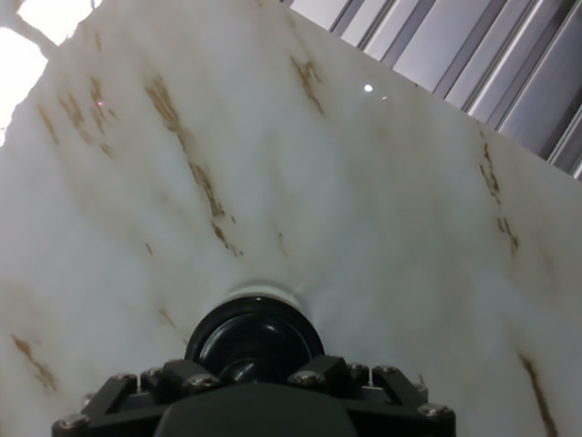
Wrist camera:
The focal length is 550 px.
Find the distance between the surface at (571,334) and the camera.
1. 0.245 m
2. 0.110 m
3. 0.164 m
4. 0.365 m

4

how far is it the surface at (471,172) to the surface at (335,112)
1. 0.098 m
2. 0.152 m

1

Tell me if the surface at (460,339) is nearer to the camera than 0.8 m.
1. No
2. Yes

2

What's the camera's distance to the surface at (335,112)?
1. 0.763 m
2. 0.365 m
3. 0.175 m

2

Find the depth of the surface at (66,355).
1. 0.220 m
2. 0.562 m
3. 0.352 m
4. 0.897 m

3

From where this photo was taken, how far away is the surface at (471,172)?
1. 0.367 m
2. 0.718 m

1

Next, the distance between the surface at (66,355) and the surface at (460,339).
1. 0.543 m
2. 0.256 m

2

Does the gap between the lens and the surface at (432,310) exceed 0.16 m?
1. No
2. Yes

2

